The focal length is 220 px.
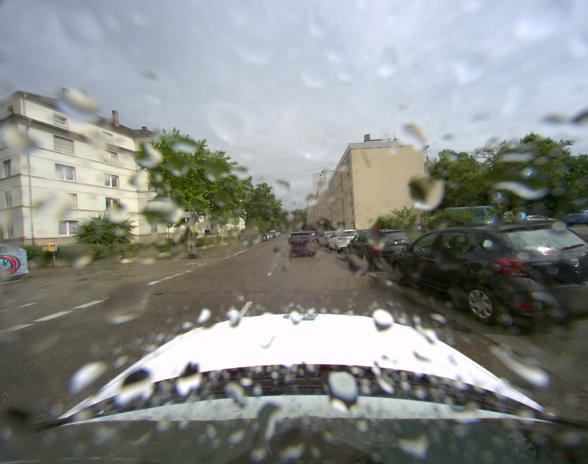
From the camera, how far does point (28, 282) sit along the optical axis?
9.17 meters

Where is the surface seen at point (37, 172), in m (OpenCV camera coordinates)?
(-26.14, -5.75, 22.04)

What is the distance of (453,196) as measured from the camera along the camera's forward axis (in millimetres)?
10456

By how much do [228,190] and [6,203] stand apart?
2325 cm

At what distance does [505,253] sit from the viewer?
125 inches

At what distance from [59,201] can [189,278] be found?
91.0 feet

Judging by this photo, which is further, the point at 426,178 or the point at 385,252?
the point at 426,178

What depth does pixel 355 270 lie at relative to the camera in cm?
835

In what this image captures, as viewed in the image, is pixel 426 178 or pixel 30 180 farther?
pixel 426 178

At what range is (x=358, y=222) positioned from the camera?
37733 mm

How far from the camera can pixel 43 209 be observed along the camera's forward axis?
73.0 feet

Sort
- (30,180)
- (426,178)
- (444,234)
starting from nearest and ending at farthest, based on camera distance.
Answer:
(444,234)
(30,180)
(426,178)

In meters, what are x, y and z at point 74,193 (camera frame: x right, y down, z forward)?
(-25.09, -4.08, 24.68)

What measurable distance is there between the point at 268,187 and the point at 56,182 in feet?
108

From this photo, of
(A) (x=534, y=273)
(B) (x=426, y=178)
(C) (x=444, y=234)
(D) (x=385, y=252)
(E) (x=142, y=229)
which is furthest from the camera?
(B) (x=426, y=178)

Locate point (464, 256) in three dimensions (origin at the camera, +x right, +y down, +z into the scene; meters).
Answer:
(2.80, 0.43, 3.71)

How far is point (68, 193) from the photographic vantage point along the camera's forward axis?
24.2 meters

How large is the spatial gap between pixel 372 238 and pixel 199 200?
14.9m

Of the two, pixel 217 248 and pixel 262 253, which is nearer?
pixel 262 253

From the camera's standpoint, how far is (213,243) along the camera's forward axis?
29965 mm

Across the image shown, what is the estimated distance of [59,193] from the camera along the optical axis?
23.7 meters

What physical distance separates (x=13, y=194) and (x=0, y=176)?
2.75 m

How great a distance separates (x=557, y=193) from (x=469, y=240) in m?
49.7
